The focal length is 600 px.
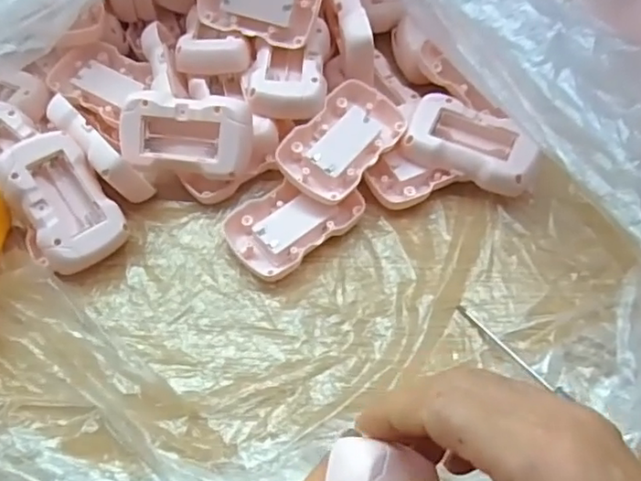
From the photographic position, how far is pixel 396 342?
1.172 ft

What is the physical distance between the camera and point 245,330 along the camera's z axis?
1.189 feet

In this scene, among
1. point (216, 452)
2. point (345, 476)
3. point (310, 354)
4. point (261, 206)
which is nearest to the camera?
point (345, 476)

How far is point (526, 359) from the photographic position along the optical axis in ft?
1.16

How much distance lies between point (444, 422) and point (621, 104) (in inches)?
8.73

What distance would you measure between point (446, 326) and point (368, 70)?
181mm

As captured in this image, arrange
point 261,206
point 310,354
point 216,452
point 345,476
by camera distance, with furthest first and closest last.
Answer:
1. point 261,206
2. point 310,354
3. point 216,452
4. point 345,476

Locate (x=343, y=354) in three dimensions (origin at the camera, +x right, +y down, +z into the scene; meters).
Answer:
(0.013, 0.066, 0.355)

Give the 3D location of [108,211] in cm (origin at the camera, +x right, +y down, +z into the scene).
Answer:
(-13.5, -1.8, 37.3)

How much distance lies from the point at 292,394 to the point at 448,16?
24.5cm

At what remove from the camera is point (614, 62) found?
34.0 cm

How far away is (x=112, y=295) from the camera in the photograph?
373 millimetres

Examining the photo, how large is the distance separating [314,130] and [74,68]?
7.61 inches

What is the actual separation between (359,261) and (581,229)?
0.14 metres

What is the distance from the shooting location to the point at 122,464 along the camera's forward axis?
1.026 feet

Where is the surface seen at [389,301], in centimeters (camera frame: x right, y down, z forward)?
(4.2, 3.7, 37.5)

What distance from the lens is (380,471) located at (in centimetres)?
23.2

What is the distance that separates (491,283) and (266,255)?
141 mm

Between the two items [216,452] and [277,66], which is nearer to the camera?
[216,452]

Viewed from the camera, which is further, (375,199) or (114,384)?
(375,199)

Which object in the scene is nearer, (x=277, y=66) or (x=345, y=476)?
(x=345, y=476)

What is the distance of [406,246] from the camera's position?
39.2cm

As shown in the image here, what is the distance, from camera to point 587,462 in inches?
7.71
